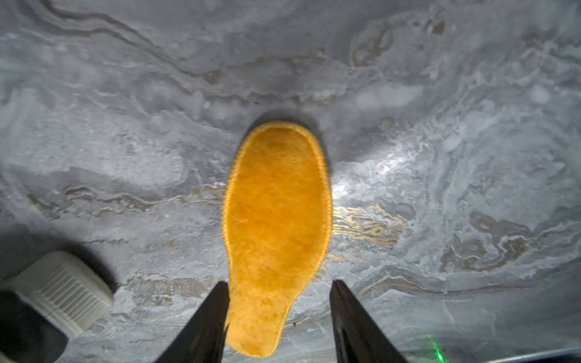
[request] I'm curious how wide the fuzzy orange insole is.
[reply] 3.1 in
[request] What's the range from the camera to the fuzzy orange insole?
[reply] 5.6 in
